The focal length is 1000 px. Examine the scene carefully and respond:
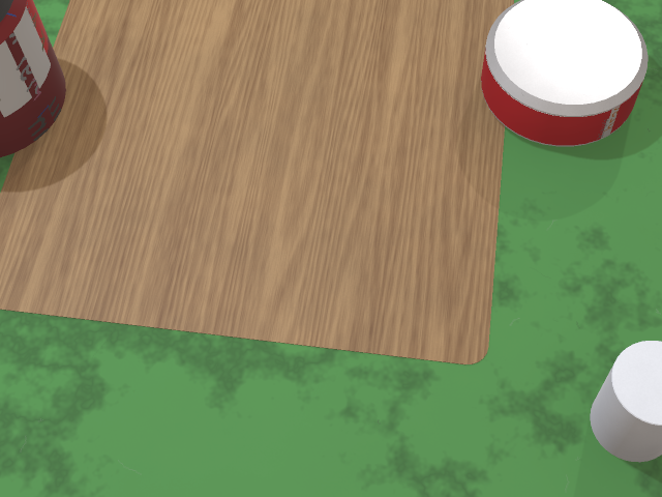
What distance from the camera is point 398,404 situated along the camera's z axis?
47.2 centimetres

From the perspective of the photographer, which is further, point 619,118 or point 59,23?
point 59,23

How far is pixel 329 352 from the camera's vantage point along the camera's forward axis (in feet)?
1.595

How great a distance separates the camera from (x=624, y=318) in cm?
49.0

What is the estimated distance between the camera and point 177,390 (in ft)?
1.572

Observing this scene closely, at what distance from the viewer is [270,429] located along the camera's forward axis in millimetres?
468

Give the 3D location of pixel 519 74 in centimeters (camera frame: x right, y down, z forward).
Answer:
(9.8, -9.1, 52.1)

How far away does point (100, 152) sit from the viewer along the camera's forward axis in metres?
0.549

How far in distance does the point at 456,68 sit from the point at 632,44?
0.097 metres

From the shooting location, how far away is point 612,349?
0.482m

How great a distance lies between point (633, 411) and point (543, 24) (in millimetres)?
224

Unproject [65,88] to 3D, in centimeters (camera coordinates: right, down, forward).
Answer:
(-14.9, -9.0, 56.3)

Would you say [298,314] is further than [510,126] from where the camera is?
No

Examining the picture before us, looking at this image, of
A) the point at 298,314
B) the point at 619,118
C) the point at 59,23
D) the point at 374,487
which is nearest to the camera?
the point at 374,487

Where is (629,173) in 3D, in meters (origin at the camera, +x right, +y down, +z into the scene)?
(0.158, -0.040, 0.531)

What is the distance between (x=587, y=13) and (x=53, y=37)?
1.004 feet

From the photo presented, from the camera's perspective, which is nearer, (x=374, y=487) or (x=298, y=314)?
(x=374, y=487)

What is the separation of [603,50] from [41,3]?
33.0 centimetres

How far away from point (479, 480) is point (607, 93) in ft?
0.680

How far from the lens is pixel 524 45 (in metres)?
0.531

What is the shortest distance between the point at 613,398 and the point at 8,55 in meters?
0.327

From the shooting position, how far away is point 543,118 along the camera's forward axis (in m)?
0.518

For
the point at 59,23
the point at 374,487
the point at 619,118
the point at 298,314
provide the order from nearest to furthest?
1. the point at 374,487
2. the point at 298,314
3. the point at 619,118
4. the point at 59,23
